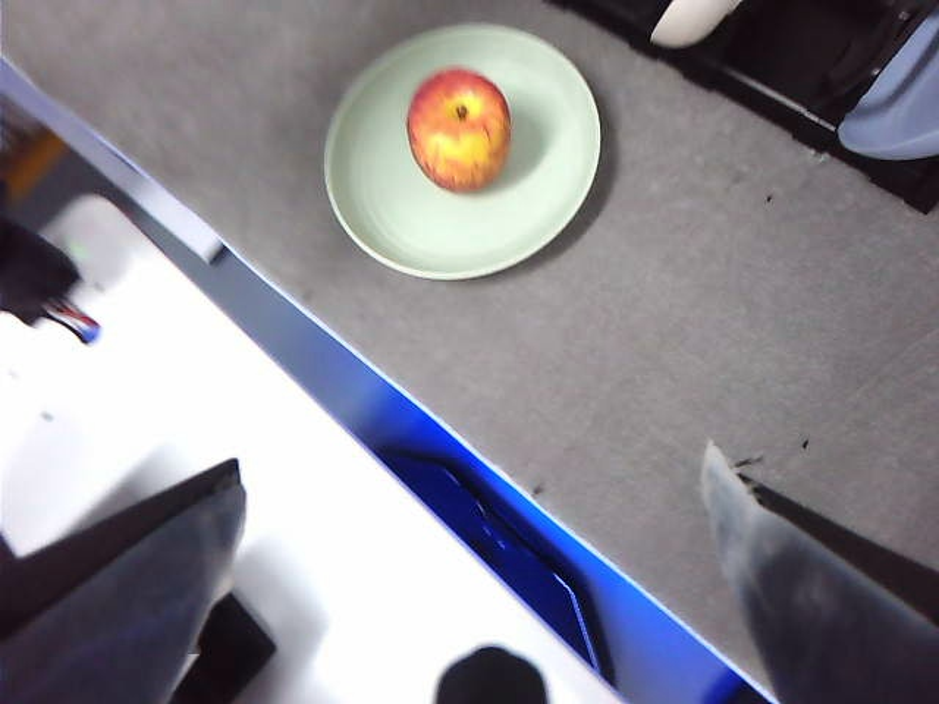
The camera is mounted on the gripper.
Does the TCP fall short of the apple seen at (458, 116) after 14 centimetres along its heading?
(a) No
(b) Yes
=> b
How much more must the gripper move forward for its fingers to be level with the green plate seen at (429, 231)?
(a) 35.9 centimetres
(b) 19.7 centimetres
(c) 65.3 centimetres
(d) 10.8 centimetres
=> a
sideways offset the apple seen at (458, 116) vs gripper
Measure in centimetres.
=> 1.4 centimetres to the left
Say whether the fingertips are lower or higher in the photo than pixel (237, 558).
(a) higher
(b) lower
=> a
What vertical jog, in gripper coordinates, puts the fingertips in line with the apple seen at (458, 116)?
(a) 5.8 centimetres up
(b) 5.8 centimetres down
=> a
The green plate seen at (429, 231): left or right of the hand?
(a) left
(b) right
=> a
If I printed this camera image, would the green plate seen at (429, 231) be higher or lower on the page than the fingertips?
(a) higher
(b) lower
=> a
